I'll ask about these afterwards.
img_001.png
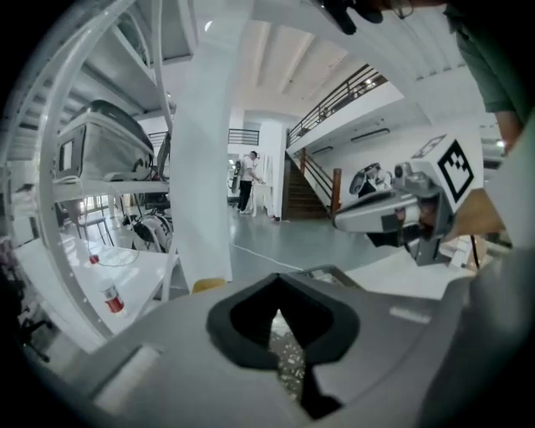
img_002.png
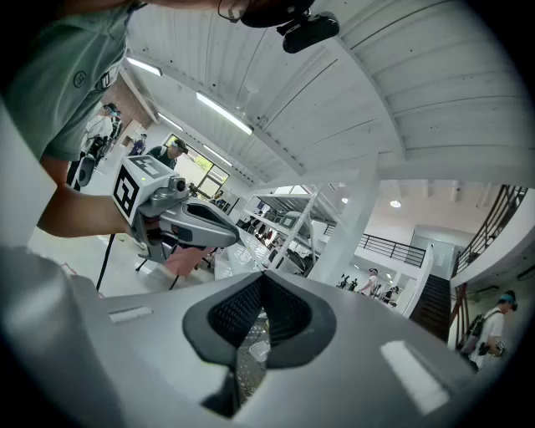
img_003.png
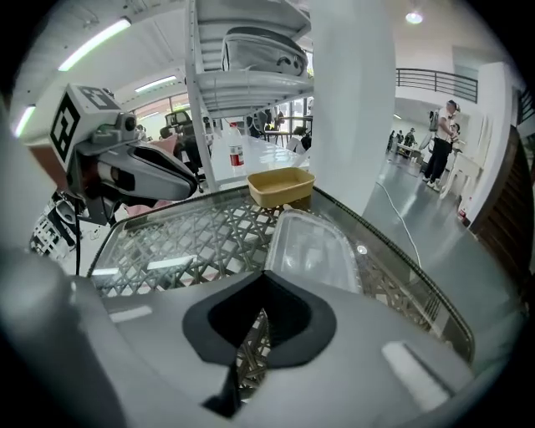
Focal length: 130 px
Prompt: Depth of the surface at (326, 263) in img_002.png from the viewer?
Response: Around 1.15 m

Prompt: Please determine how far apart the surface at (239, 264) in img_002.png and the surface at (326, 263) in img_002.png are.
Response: Around 1.27 m

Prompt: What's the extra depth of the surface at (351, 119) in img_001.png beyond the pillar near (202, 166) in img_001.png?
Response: Around 1.64 m

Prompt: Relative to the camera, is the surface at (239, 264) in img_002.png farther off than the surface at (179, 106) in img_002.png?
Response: No

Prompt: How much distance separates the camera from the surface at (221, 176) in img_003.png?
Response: Around 0.56 m

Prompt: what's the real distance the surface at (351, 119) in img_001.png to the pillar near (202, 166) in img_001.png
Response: Around 3.13 m

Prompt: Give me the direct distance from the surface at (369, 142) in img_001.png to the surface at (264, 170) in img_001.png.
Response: Around 2.90 m

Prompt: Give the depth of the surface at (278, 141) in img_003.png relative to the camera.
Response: Around 2.15 m

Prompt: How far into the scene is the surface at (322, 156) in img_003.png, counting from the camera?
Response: Around 0.44 m

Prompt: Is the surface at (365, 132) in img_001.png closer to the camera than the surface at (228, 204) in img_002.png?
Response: Yes

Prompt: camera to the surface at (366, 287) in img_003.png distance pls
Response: Around 0.14 m

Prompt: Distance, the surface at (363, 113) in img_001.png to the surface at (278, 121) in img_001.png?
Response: Around 3.60 m

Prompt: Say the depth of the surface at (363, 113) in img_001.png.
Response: Around 1.77 m

